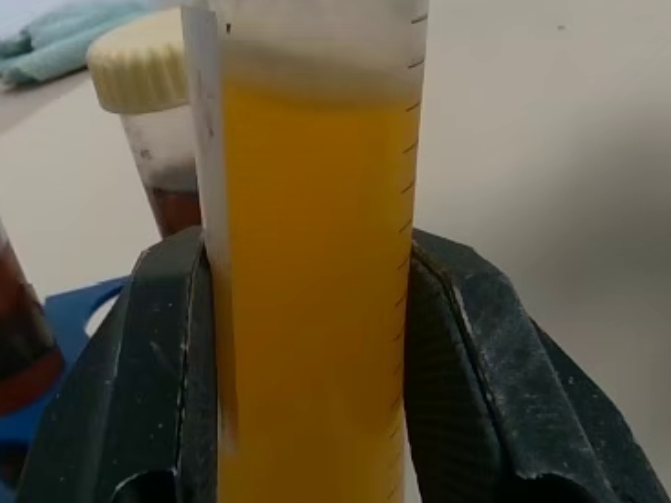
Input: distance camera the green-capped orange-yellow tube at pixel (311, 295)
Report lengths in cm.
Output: Close to 8 centimeters.
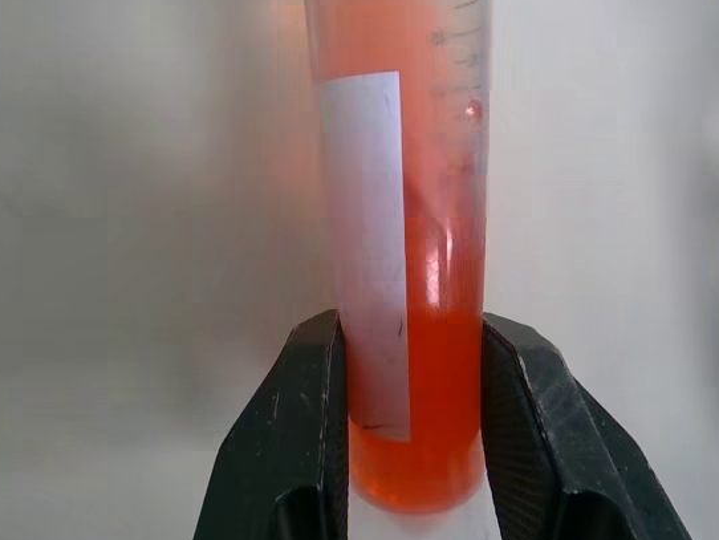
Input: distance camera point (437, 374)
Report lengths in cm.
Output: Close to 8 centimeters.
